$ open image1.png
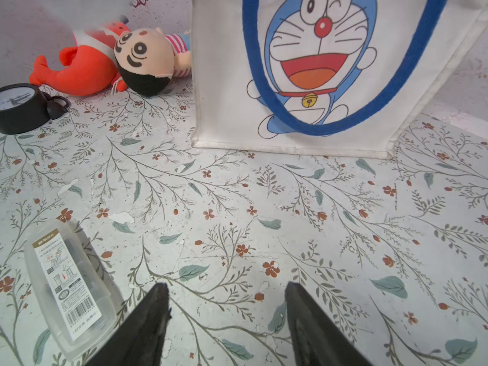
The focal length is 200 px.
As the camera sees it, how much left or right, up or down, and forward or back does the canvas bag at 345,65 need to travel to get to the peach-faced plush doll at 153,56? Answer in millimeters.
270 mm to the left; 75 mm up; 116 mm forward
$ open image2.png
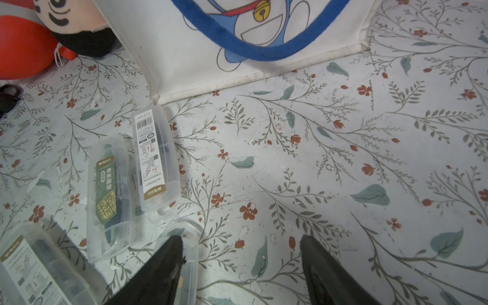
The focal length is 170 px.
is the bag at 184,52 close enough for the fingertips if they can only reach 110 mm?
nope
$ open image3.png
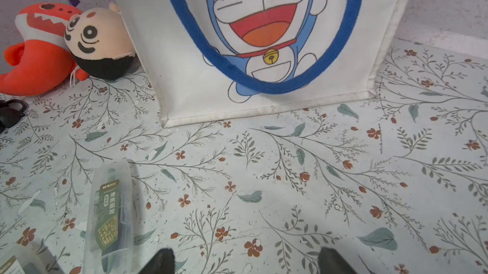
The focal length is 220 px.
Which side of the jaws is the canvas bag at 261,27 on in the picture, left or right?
right
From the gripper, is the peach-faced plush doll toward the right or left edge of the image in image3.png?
left
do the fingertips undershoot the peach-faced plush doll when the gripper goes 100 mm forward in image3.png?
yep
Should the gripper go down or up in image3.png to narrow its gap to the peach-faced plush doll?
up
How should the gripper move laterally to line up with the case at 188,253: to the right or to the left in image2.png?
left
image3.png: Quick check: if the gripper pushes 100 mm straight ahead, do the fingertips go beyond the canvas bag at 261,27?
nope
